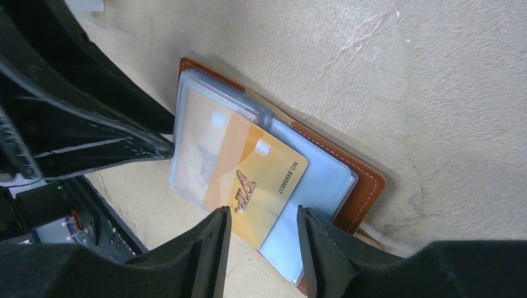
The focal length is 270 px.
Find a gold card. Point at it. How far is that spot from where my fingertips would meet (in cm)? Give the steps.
Where the fingertips would meet: pixel (264, 200), depth ≈ 14.8 cm
Gold card: pixel (260, 167), depth ≈ 16.5 cm
Forward = object depth − fingertip depth = 16.5 − 14.8 = 1.7 cm
Right of the fingertips ≈ -0.3 cm
Down from the fingertips ≈ -1.7 cm
Distance = √(forward² + right² + down²) = √(1.7² + (-0.3)² + (-1.7)²) = 2.4 cm
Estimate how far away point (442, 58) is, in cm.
10.9
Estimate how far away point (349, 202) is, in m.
0.146
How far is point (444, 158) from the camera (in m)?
0.118
